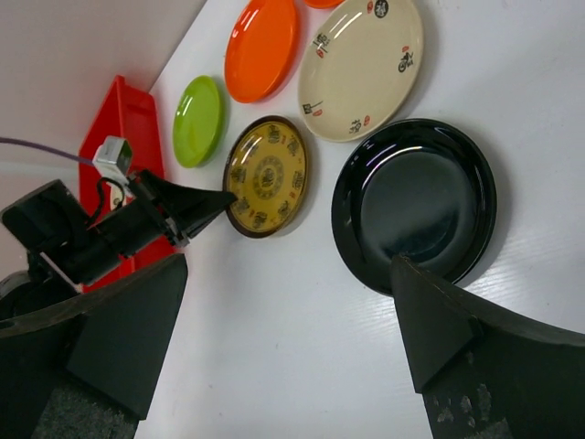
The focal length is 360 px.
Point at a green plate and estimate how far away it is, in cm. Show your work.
Location: (197, 125)
Edge pixels: (192, 166), (204, 76)
Span in the image = sqrt((204 - 192)^2 + (166 - 76)^2) = 91 px
True span ≈ 14.6 cm
Distance = focal length * true span / span in the image = 360 * 14.6 / 91 = 57.8 cm
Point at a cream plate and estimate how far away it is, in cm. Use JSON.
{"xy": [362, 58], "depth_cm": 36.2}
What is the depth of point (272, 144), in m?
0.45
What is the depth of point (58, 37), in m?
0.62
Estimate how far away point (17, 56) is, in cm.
63.6
